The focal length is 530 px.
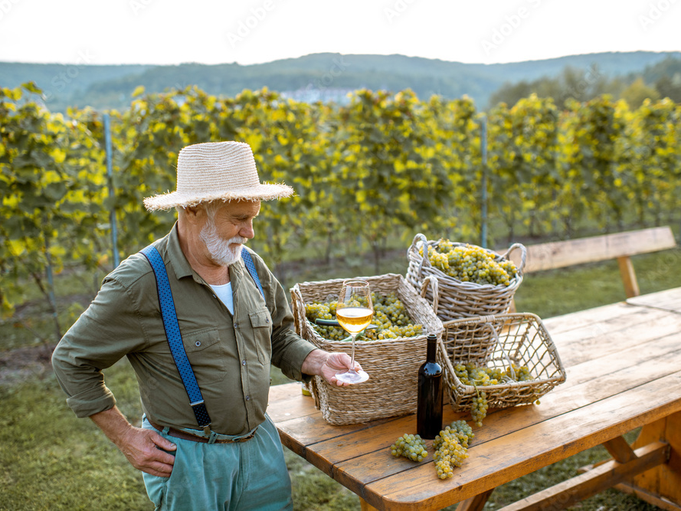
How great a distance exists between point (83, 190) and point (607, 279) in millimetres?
6129

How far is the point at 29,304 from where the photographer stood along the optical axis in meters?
5.89

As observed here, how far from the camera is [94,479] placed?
2.86 meters

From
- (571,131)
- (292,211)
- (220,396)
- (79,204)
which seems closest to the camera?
(220,396)

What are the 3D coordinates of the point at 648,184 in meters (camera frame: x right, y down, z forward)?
(5.30, -1.23, 8.97)

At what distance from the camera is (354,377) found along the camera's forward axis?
1552 millimetres

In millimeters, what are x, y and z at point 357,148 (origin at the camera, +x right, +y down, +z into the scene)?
(177, -1122, 5506)

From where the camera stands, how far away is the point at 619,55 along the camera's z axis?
98.2 feet

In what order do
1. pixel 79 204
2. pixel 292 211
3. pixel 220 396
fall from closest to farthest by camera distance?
pixel 220 396
pixel 79 204
pixel 292 211

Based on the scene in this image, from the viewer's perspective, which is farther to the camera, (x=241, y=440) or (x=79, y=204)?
(x=79, y=204)

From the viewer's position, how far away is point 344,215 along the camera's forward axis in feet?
20.1

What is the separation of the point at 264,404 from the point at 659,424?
2.21m

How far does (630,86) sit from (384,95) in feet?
147

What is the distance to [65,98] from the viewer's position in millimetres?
7504

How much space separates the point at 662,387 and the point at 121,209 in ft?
13.3

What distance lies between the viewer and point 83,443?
10.6 ft

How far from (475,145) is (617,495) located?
16.2 feet

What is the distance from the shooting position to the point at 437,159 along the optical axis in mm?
5593

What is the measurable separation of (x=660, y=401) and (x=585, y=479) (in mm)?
764

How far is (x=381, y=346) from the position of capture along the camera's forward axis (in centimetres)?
165

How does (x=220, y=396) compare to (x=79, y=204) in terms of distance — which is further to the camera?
(x=79, y=204)

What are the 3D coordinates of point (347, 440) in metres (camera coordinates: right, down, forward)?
(0.02, 0.59, 1.68)

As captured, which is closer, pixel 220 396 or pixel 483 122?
pixel 220 396
